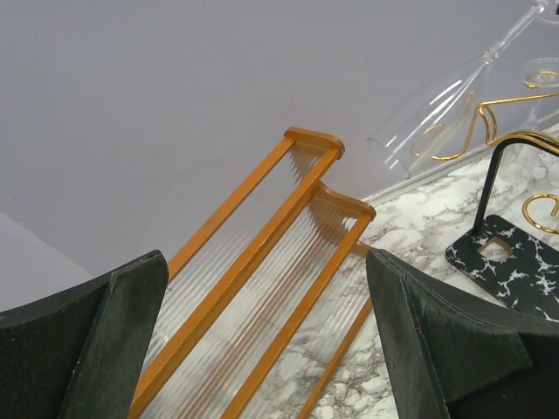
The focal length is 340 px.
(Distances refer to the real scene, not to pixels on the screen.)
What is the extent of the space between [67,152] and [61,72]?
0.410ft

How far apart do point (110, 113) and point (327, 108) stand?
0.37 m

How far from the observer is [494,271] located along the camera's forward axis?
605 mm

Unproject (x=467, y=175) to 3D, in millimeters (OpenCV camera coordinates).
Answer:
(424, -90, 780)

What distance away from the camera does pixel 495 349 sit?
6.1 cm

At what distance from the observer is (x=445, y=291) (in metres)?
0.09

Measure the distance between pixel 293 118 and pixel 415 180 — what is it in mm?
364

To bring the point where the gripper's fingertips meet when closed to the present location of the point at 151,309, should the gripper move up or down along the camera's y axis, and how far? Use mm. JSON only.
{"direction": "down", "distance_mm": 18}

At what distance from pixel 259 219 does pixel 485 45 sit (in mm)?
542

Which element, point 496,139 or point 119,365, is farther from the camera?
point 496,139

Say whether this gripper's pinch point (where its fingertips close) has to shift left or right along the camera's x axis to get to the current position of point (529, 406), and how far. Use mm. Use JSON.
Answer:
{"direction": "right", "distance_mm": 49}

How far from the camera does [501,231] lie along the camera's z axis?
2.126ft

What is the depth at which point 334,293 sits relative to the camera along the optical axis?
684 mm

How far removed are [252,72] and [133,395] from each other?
0.52 metres

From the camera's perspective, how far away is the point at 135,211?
64.8 centimetres

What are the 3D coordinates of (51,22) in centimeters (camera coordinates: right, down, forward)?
(-28.7, -23.9, 42.2)

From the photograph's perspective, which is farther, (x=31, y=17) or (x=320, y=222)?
(x=320, y=222)

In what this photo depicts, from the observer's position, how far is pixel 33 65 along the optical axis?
0.45m

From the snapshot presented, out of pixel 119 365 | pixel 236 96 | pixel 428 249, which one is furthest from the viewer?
pixel 428 249

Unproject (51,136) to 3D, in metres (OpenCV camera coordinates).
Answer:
(-0.348, -0.116, 0.509)

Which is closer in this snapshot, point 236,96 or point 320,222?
point 236,96

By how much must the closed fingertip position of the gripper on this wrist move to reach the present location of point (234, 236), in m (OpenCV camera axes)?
(-0.063, 0.015, 0.354)

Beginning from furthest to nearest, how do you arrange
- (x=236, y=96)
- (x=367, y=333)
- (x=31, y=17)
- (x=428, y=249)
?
1. (x=428, y=249)
2. (x=367, y=333)
3. (x=236, y=96)
4. (x=31, y=17)

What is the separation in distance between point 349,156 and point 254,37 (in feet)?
1.04

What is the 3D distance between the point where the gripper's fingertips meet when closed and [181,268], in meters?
0.33

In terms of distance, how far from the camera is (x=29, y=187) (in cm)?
54.9

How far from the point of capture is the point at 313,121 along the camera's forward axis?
2.101 ft
